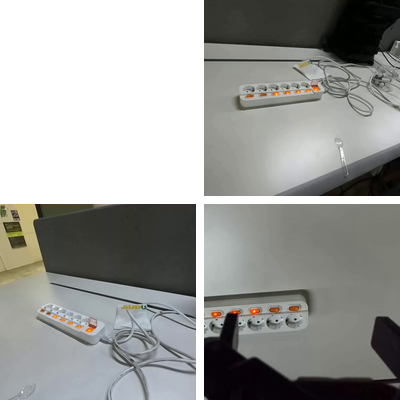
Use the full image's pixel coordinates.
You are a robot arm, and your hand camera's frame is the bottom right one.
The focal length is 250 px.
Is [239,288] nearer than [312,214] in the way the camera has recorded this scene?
No

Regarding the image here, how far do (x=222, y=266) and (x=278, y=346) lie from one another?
10.02 inches

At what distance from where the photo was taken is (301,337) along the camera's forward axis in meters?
0.637

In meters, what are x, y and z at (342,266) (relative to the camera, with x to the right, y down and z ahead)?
(0.082, -0.075, 0.552)

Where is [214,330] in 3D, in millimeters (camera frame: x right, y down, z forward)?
(-197, 65, 548)

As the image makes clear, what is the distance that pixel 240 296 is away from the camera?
1.801 ft

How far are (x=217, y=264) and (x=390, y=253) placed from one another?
1.178 ft

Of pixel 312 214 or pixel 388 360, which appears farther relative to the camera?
pixel 312 214

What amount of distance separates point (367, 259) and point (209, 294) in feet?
1.142

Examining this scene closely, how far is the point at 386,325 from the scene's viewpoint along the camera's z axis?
15.6 centimetres

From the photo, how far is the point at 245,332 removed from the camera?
0.552 m

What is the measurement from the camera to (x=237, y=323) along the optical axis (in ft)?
0.474

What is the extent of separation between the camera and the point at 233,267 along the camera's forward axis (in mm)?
511

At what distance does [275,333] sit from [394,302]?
0.285 metres

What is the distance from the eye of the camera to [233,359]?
0.337 ft

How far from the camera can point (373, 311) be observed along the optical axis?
0.627 m

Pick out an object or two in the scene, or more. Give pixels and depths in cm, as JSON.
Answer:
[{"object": "power strip", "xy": [245, 302], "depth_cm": 52.9}]

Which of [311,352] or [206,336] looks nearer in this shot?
[206,336]
